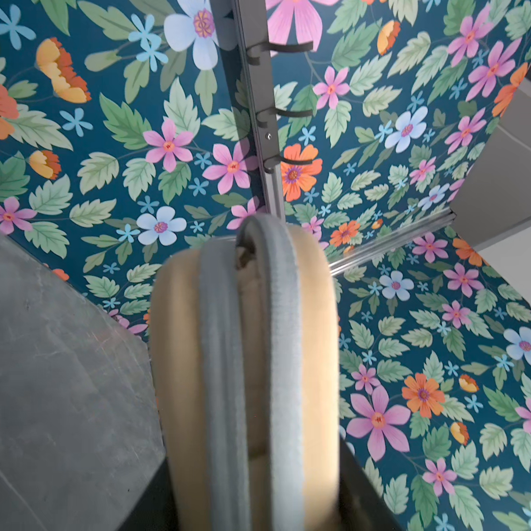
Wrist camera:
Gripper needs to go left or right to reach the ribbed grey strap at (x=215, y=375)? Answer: left
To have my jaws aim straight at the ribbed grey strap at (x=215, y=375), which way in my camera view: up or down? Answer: up
